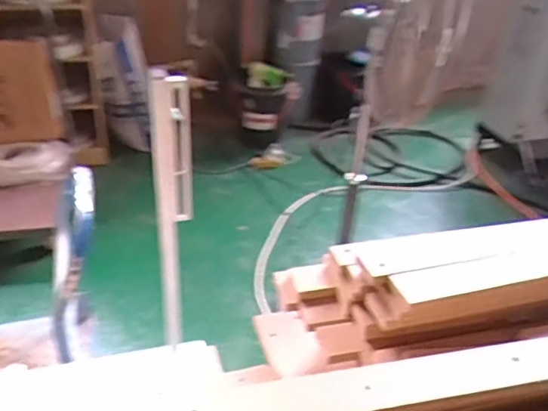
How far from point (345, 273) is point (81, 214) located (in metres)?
0.648

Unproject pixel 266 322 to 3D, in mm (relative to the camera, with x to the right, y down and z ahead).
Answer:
(-16, 235, 1118)

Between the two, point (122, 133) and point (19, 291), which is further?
point (122, 133)

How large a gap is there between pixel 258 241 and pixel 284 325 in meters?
1.263

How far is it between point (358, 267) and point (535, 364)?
0.855ft

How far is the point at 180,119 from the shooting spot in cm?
124.0

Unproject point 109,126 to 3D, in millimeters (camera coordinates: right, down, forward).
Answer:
(-823, -395, 2782)

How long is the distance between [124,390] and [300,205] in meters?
1.348

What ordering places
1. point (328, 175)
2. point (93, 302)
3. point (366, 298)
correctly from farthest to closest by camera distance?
point (328, 175) → point (93, 302) → point (366, 298)

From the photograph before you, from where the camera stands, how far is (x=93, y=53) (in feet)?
8.391

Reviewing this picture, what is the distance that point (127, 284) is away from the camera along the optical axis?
6.762ft

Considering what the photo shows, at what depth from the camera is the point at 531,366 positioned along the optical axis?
67.2 centimetres

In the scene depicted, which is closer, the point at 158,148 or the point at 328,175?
the point at 158,148

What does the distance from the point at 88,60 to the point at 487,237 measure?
2.113m

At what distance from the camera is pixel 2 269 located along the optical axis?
2.151m

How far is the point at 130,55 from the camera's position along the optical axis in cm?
257.5

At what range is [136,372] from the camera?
1416mm

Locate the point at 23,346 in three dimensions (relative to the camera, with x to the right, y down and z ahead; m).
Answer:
(-0.733, 0.411, 1.622)

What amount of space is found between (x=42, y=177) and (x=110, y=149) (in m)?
0.435

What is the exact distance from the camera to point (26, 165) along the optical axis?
2.408m

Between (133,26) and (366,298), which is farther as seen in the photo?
(133,26)

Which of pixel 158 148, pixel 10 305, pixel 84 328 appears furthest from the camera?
pixel 10 305

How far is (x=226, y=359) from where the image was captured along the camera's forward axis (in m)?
2.053
